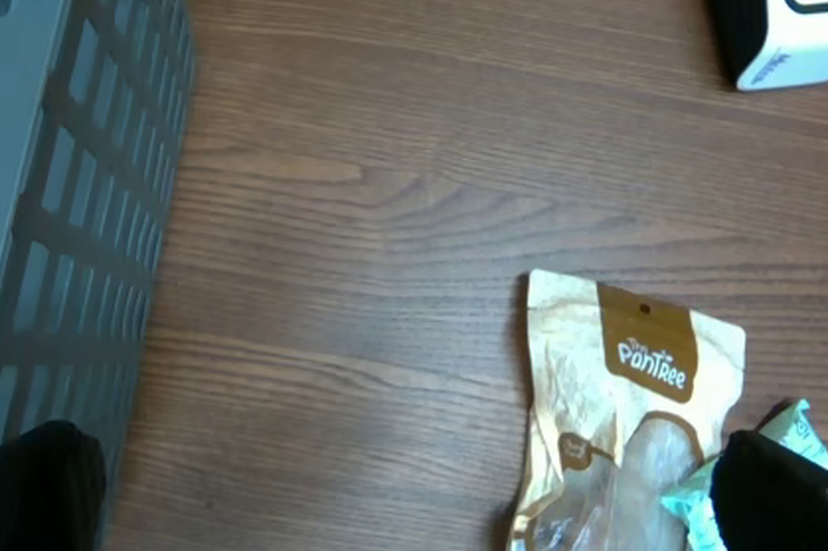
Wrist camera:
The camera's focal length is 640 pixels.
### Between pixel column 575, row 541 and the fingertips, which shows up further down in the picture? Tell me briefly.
In the picture, pixel column 575, row 541 appears further down.

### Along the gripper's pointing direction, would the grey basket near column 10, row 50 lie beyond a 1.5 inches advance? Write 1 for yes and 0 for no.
1

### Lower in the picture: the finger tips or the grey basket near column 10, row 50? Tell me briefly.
The finger tips are lower in the picture.

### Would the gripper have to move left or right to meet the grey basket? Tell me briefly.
Hmm, left.

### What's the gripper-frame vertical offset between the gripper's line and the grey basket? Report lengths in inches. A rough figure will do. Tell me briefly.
Should be 2 inches up.

